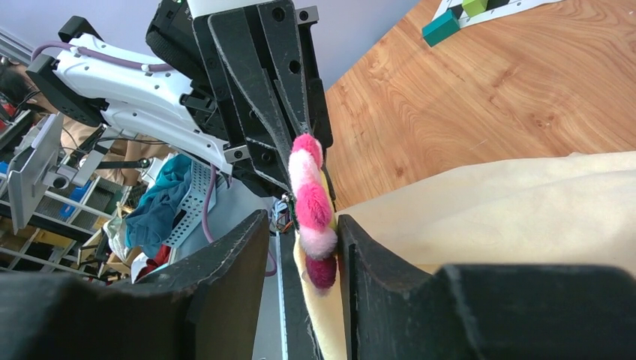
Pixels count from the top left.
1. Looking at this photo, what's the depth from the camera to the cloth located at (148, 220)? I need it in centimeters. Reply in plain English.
From the viewpoint of this photo, the cloth located at (148, 220) is 76.0 cm away.
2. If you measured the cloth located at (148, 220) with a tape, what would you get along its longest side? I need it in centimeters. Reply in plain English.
Lengthwise, the cloth located at (148, 220) comes in at around 25.3 cm.
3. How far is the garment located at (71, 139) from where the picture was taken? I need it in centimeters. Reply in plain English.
The image puts the garment located at (71, 139) at a depth of 76.9 cm.
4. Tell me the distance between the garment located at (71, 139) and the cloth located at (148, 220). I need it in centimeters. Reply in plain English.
Taking depth into account, the garment located at (71, 139) and the cloth located at (148, 220) are 27.5 cm apart.
